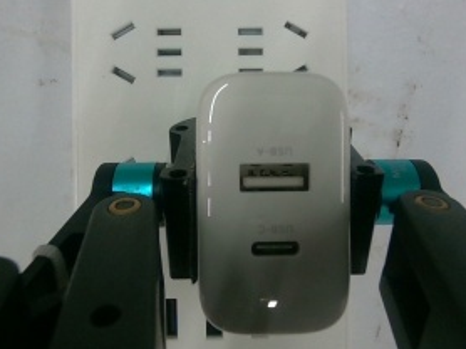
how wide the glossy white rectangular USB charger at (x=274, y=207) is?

It's about 3 cm across.

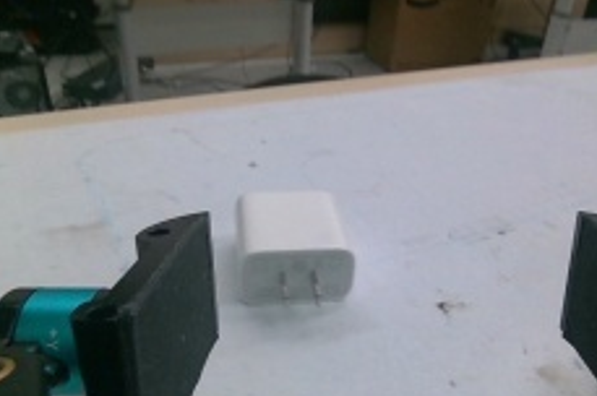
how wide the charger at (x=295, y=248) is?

It's about 4 cm across.

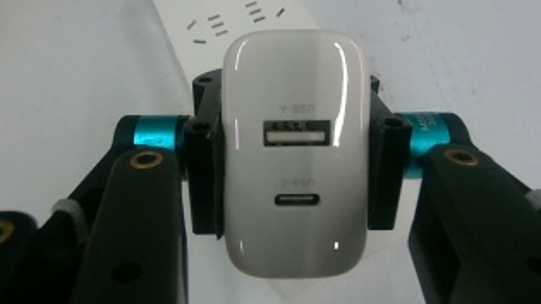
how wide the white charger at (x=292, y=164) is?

It's about 3 cm across.

